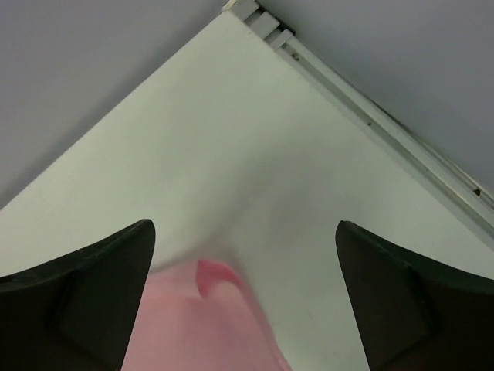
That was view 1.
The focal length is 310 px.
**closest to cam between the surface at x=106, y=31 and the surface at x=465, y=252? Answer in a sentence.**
In this photo, of the surface at x=106, y=31 and the surface at x=465, y=252, the one closer to the camera is the surface at x=106, y=31.

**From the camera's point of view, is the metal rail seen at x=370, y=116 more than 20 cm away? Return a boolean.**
True

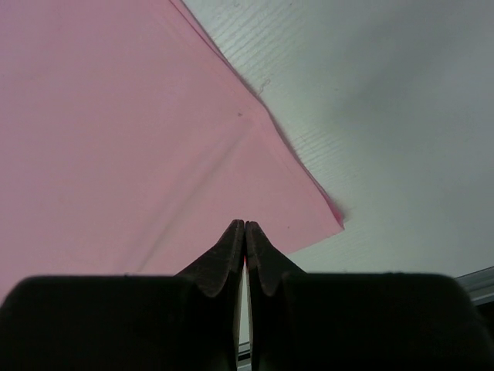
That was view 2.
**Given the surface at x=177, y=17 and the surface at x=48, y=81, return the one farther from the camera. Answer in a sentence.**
Ranking the surface at x=177, y=17 and the surface at x=48, y=81 by depth, the farther comes out as the surface at x=48, y=81.

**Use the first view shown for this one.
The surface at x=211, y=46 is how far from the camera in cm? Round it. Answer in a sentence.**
Relative to the camera, the surface at x=211, y=46 sits at a depth of 30 cm.

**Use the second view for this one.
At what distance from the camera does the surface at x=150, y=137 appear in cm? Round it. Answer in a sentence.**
Seen from the camera, the surface at x=150, y=137 lies at a depth of 27 cm.

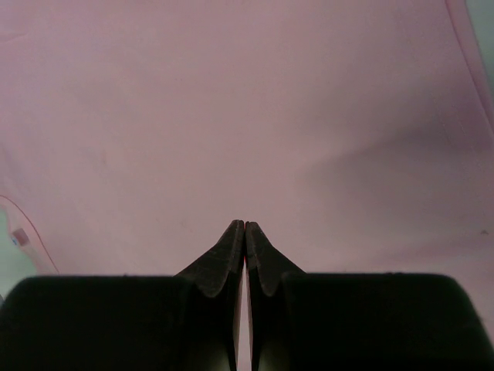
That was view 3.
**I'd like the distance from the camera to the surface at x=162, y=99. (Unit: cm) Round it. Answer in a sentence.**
The camera is separated from the surface at x=162, y=99 by 24 cm.

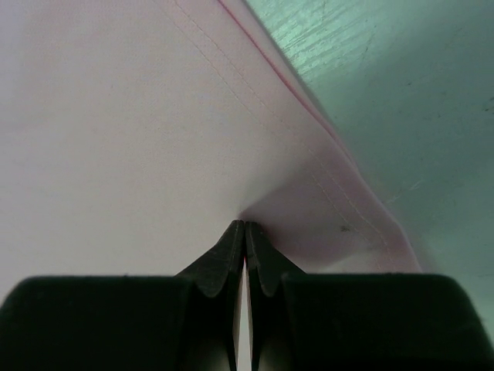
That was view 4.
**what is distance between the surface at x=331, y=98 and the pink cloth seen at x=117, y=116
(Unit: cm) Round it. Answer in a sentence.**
The Euclidean distance from the surface at x=331, y=98 to the pink cloth seen at x=117, y=116 measures 10 cm.

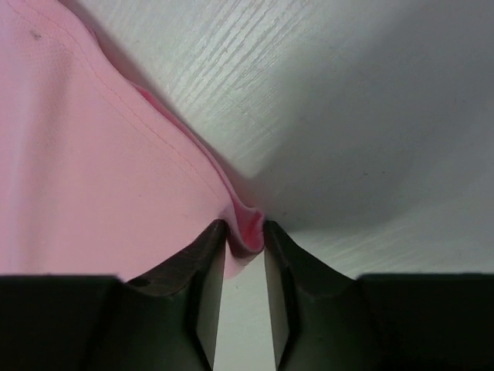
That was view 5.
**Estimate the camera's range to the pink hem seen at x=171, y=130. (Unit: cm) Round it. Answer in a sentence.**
Measured from the camera, the pink hem seen at x=171, y=130 is 13 cm away.

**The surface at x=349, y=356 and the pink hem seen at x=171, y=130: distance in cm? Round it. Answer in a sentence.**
The distance from the surface at x=349, y=356 to the pink hem seen at x=171, y=130 is 11 cm.

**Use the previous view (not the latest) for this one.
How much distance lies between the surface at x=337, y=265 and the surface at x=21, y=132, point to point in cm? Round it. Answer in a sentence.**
The distance from the surface at x=337, y=265 to the surface at x=21, y=132 is 19 cm.

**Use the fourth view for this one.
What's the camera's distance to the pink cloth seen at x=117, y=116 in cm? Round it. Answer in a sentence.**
From the lens, the pink cloth seen at x=117, y=116 is about 15 cm away.

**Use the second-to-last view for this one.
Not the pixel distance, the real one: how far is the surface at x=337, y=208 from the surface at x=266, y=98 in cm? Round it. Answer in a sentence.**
Between the surface at x=337, y=208 and the surface at x=266, y=98, the distance is 5 cm.

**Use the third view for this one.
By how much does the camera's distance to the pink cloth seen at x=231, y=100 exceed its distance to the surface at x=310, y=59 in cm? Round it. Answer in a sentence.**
Subtracting the depth of the surface at x=310, y=59 from that of the pink cloth seen at x=231, y=100 gives 3 cm.

